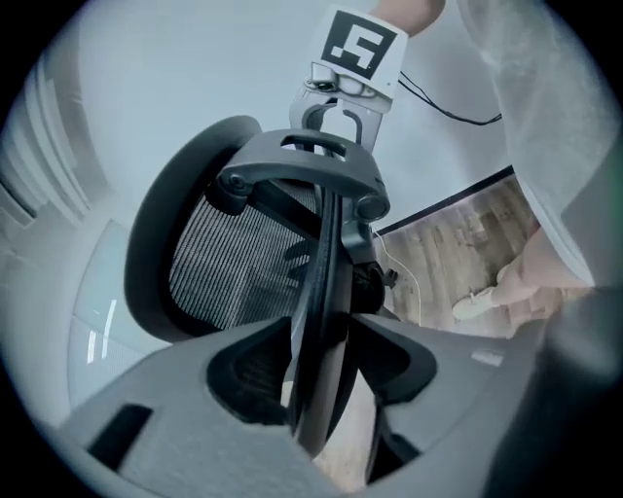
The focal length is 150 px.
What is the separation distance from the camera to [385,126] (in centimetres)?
52.4

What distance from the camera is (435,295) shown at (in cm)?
69.8

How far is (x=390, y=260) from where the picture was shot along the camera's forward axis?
1040 mm

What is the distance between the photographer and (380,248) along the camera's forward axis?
1.158 metres

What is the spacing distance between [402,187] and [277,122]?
0.768 meters

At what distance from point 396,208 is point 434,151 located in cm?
43.9

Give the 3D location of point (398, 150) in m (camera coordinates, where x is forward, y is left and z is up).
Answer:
(0.602, -0.433, 0.497)

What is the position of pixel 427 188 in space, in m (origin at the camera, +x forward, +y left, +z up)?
(0.735, -0.707, 0.370)

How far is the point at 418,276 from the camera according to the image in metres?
0.829

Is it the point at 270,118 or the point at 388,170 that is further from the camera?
the point at 388,170

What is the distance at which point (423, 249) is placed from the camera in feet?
2.808

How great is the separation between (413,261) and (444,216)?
1.251 feet

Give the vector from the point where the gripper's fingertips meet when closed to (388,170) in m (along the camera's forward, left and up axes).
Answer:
(0.596, -0.410, 0.482)

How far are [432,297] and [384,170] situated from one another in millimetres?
787

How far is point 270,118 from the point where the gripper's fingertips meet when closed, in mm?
801

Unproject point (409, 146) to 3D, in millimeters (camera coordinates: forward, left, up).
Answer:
(571, -481, 511)

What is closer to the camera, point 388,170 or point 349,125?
point 349,125

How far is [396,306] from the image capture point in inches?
34.25

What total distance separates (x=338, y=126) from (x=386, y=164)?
0.326 m

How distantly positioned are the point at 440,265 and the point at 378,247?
51.0 centimetres

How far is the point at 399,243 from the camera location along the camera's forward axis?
3.365 ft

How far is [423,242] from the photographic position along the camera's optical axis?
86.9cm

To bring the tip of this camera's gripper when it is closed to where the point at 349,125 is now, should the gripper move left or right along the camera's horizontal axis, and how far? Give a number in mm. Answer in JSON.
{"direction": "right", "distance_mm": 159}
